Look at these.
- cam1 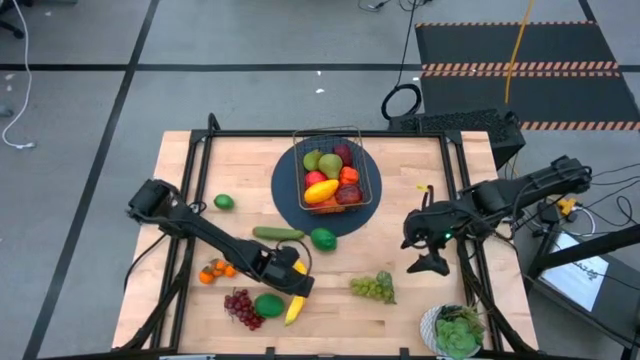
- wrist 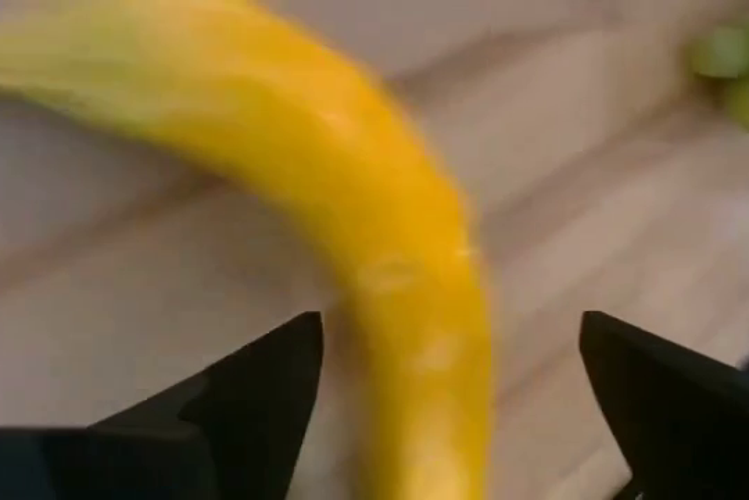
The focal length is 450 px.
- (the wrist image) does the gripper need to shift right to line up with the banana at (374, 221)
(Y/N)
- N
